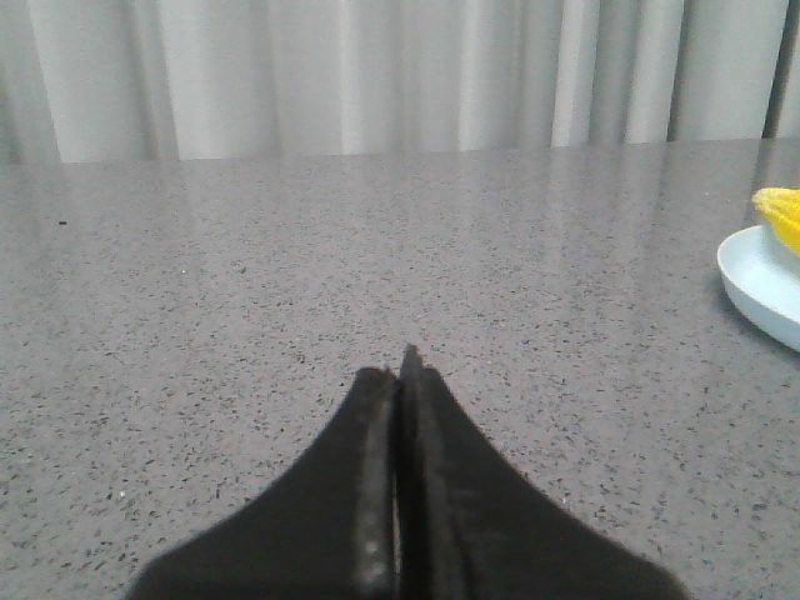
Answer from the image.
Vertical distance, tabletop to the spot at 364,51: 10.5 cm
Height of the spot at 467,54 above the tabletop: 9.8 cm
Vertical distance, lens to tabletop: 15.5 cm
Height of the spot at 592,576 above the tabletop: 10.4 cm
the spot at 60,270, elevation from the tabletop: 0.0 cm
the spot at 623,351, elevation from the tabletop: 0.0 cm
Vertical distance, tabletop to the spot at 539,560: 10.3 cm
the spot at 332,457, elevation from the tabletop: 9.9 cm
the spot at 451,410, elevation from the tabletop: 9.4 cm
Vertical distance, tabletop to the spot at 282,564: 10.6 cm
